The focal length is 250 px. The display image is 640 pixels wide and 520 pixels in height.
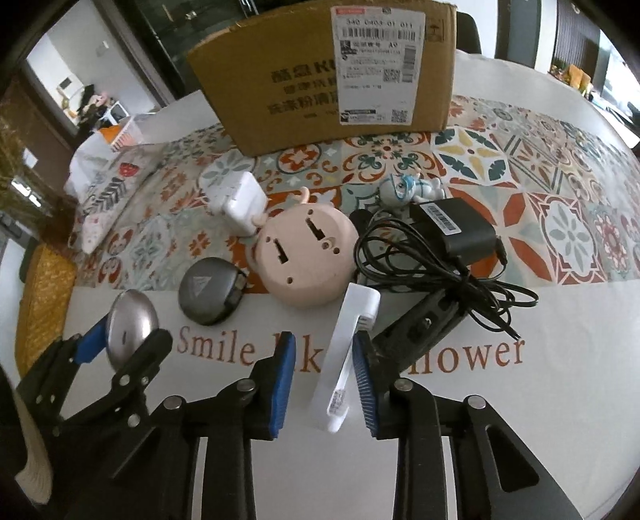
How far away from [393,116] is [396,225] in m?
0.156

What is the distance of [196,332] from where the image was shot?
7.36 inches

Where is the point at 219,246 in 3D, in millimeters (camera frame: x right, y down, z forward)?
(-98, -27, 216)

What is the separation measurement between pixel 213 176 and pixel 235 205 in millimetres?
131

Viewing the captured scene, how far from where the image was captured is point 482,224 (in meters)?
0.129

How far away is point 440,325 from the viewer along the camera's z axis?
108 mm

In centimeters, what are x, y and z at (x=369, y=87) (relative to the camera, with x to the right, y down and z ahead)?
(4.2, -17.2, 17.4)

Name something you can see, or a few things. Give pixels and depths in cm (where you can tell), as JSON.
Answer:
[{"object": "patterned cloth", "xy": [560, 200]}, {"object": "grey round case", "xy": [208, 289], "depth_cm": 16.7}, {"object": "white charger", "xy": [347, 351], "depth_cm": 11.2}]

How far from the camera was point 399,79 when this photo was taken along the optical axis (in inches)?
6.43

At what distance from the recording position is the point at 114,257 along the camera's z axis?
0.861 feet

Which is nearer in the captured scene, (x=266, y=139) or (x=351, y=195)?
(x=351, y=195)

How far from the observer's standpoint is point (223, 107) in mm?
187

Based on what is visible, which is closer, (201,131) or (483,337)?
(483,337)

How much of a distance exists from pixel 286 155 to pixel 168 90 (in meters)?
1.804

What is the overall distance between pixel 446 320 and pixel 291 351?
0.076m

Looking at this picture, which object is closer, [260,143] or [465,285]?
[465,285]

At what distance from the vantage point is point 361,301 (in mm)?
120

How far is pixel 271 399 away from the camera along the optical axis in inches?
2.81
